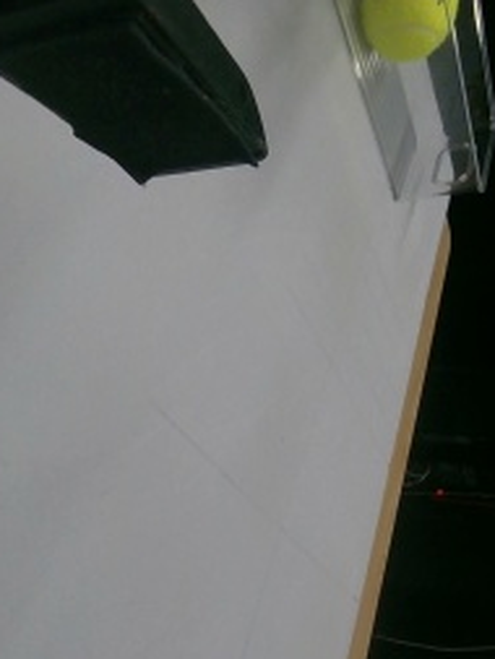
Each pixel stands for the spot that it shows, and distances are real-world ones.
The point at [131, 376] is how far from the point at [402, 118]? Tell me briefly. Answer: approx 33.1 cm
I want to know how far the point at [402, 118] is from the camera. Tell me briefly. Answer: I'd estimate 45.0 cm.
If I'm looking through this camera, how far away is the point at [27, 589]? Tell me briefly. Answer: Approximately 17.7 cm.
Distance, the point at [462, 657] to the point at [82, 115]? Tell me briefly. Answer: It's about 171.0 cm.
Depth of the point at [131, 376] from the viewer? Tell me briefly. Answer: That's 22.3 cm.
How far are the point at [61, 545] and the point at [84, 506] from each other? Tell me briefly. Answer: That's roughly 1.6 cm.
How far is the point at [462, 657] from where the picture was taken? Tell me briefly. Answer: Somewhere near 140.0 cm.
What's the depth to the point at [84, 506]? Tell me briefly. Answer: I'd say 19.9 cm.
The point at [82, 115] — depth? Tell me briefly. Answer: Its depth is about 8.1 cm.
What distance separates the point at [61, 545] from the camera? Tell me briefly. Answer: It's 18.9 cm away.
